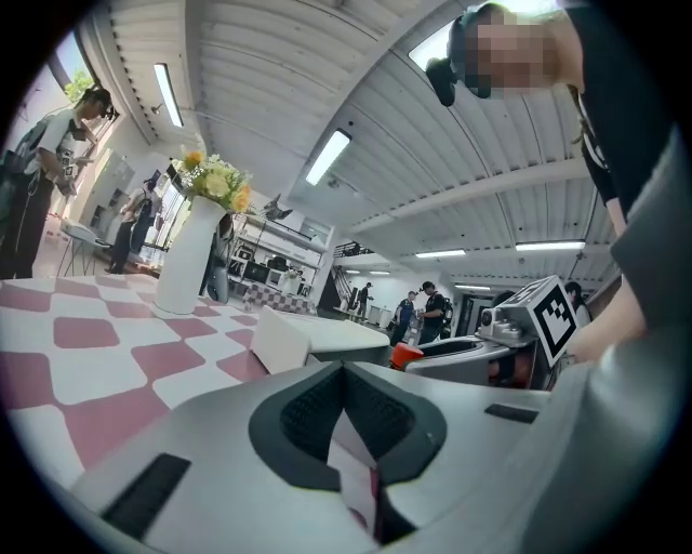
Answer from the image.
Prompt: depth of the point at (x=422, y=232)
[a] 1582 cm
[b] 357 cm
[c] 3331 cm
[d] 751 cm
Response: [b] 357 cm

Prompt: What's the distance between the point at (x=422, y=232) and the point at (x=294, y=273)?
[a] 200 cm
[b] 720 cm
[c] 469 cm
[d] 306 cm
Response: [d] 306 cm

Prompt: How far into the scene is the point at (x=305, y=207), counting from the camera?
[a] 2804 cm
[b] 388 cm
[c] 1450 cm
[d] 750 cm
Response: [b] 388 cm

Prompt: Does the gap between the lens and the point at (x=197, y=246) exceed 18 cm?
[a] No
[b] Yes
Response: [b] Yes

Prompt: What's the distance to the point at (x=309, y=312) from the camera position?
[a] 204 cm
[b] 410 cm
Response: [a] 204 cm

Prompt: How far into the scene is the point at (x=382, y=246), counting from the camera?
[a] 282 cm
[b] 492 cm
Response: [b] 492 cm

